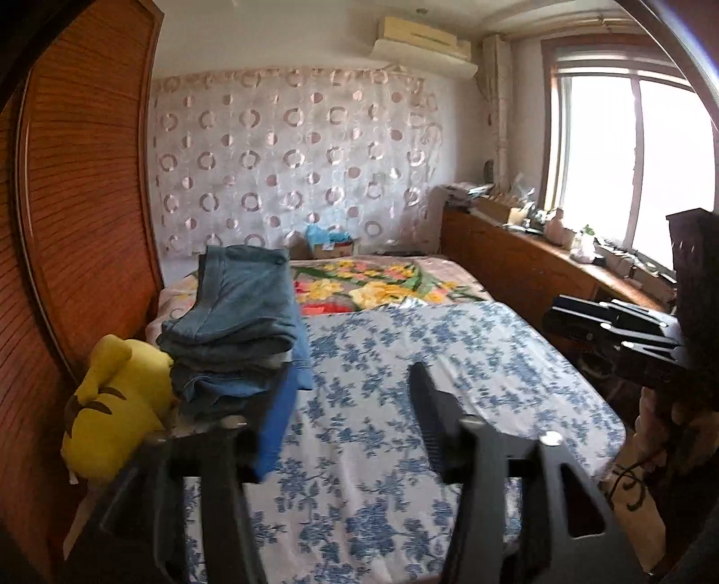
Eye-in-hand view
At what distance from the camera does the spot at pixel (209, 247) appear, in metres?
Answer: 0.395 metres
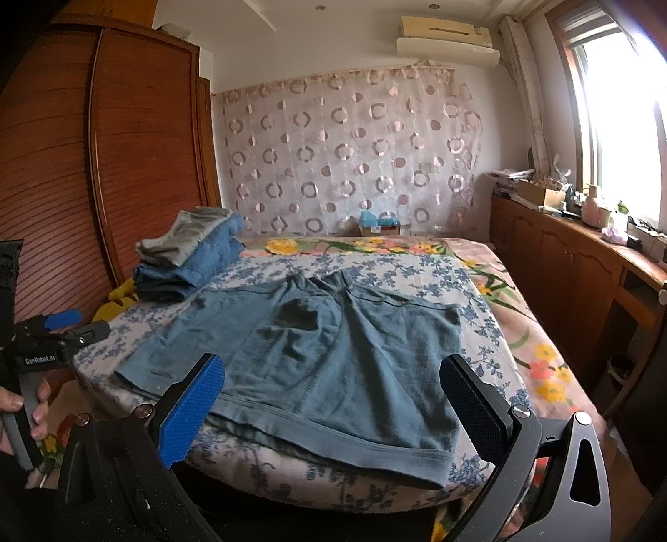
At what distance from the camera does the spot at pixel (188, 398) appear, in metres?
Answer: 0.075 metres
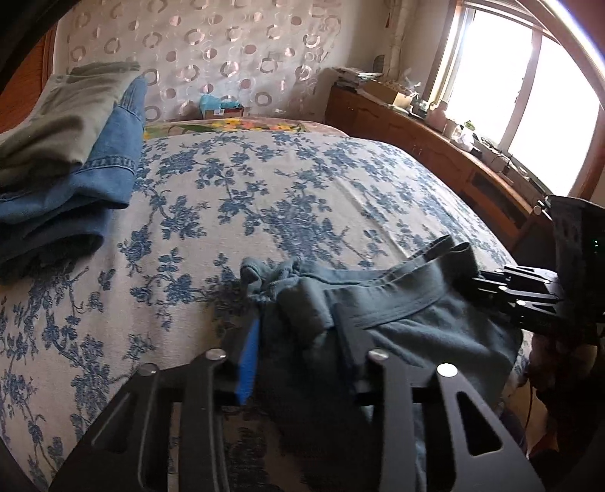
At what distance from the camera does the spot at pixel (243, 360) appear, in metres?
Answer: 0.075 metres
